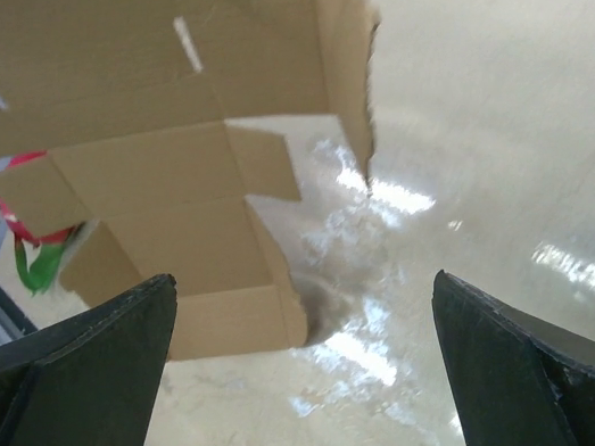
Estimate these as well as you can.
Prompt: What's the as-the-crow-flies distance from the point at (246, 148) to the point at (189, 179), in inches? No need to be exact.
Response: 2 inches

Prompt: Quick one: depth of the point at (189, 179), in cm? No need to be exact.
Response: 28 centimetres

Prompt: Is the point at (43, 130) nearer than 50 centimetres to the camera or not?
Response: yes

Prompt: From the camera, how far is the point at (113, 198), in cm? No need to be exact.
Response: 29 centimetres

